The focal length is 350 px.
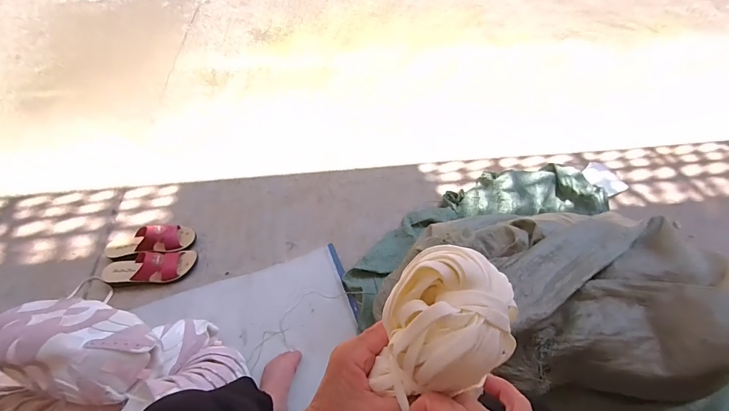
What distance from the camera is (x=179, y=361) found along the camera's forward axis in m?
0.72

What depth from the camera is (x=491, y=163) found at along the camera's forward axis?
1.32 meters

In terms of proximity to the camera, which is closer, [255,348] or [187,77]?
[255,348]

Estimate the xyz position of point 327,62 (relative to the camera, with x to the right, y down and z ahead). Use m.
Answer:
(-0.183, -0.704, 1.730)

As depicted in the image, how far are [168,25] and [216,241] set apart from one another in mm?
1551

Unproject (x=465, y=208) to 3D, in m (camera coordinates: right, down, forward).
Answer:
(0.320, 0.008, 1.111)

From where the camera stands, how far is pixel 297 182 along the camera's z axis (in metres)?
1.20

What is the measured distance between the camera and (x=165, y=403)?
0.42 metres

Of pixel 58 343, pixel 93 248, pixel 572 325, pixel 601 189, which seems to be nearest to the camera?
pixel 58 343

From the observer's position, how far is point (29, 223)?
1.05m

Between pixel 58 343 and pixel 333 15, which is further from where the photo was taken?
pixel 333 15

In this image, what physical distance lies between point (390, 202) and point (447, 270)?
37.09 inches

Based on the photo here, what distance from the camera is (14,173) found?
4.402ft

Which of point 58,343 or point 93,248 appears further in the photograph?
point 93,248

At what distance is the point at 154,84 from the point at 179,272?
1.06m

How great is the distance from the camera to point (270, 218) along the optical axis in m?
1.06

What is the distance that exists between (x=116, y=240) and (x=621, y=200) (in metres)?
1.62

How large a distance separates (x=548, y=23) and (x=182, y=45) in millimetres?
2059

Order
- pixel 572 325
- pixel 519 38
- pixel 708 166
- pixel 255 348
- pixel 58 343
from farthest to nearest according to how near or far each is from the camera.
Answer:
pixel 519 38, pixel 708 166, pixel 255 348, pixel 572 325, pixel 58 343

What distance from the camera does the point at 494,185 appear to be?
1182 millimetres

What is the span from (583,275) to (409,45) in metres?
1.52

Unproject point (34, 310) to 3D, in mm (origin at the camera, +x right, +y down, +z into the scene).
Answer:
(-565, 180, 600)

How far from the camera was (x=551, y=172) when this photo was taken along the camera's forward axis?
3.981 ft
